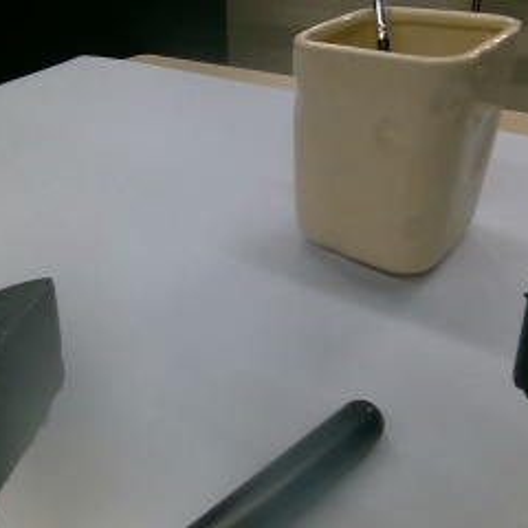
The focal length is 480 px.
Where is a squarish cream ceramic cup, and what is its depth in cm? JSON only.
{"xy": [397, 108], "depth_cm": 19.0}
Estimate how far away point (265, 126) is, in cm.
40.9
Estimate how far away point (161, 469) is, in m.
0.172
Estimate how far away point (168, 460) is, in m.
0.175
